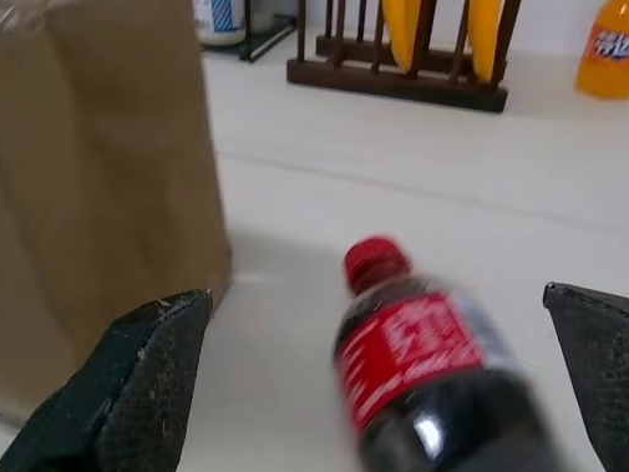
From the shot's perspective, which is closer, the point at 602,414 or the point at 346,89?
the point at 602,414

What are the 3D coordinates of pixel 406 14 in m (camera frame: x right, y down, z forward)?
(0.084, -0.202, 0.454)

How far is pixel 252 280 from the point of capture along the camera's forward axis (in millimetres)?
246

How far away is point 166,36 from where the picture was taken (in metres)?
0.166

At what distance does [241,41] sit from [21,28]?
462 millimetres

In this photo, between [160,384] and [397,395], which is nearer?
[160,384]

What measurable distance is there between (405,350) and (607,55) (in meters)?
0.462

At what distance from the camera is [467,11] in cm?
44.3

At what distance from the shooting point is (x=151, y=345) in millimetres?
73

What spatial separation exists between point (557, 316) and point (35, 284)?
13.1 cm

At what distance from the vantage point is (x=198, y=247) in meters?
0.212

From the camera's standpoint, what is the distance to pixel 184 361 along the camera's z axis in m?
0.087

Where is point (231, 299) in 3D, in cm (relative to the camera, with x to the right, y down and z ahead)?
(-4.0, 3.1, 23.6)

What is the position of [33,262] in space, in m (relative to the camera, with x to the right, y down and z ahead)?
(-0.075, 0.007, 0.132)

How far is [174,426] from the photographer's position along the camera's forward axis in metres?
0.081

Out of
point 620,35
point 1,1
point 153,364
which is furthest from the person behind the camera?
point 620,35

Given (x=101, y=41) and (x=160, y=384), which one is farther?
(x=101, y=41)

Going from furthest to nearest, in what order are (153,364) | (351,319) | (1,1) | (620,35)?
(620,35), (351,319), (1,1), (153,364)

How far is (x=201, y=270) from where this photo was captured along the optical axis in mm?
218

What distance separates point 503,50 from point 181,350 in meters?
0.470

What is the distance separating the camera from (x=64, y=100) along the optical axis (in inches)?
5.32

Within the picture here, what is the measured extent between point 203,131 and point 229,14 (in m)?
0.393

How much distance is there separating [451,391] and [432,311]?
32mm
